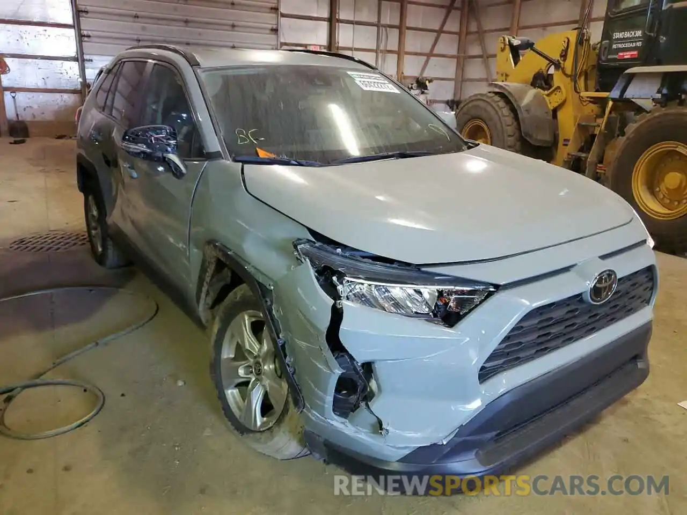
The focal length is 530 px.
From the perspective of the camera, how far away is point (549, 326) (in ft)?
5.81

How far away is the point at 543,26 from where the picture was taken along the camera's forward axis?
13.2 metres

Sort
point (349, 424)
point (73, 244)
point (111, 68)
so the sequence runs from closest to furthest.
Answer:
point (349, 424) < point (111, 68) < point (73, 244)

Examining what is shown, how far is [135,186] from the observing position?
3002mm

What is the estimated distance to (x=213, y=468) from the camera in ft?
7.08

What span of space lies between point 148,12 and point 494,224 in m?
12.9

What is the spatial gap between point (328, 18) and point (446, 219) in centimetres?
1376

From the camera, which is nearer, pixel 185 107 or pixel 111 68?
pixel 185 107

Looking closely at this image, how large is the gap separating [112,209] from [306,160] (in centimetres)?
185

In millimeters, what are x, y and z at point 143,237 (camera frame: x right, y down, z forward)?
(-1144, -112, 3037)

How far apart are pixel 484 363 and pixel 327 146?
127cm

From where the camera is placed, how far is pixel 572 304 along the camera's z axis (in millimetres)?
1796

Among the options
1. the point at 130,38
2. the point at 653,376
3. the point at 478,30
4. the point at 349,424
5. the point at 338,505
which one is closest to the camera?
the point at 349,424

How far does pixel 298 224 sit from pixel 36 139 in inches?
476

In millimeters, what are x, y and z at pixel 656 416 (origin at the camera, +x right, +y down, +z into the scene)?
(1520, 771, 2588)

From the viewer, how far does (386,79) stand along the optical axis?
323 centimetres

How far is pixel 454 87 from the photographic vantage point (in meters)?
15.9

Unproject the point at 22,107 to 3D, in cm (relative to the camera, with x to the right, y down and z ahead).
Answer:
(-722, -338, 1196)

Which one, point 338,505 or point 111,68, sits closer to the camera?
point 338,505

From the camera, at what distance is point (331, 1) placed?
45.6 ft

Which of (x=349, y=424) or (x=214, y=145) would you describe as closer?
(x=349, y=424)

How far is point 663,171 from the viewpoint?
513 centimetres

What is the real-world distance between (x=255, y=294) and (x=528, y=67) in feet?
22.7
